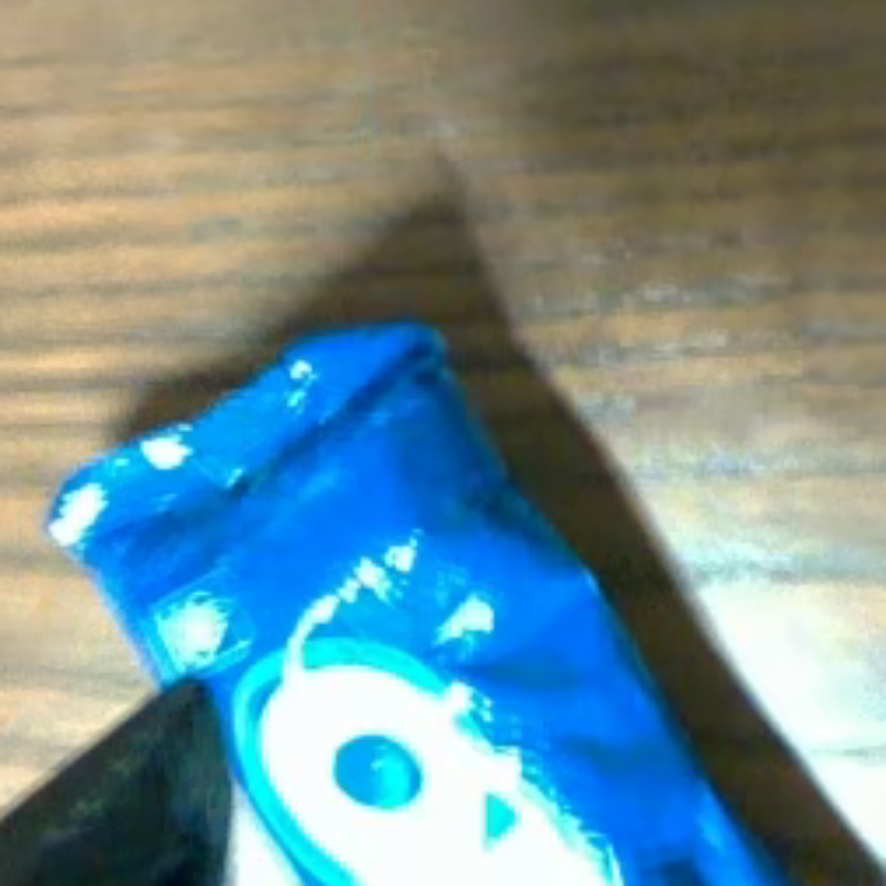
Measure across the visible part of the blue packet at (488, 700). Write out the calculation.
Actual size ~ 4.8 cm
Opposite edges: (273, 839), (614, 619)
Size in pixels = sqrt((614 - 273)**2 + (839 - 619)**2) = 406 px
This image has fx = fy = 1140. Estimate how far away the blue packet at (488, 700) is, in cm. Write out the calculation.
Depth = focal length * actual size / size in pixels = 1140 * 4.8 / 406 = 13.5 cm
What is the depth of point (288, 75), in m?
0.154
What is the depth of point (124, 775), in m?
0.076
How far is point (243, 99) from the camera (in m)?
0.155
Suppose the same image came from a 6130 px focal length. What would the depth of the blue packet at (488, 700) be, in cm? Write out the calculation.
Depth = focal length * actual size / size in pixels = 6130 * 4.8 / 406 = 72.5 cm
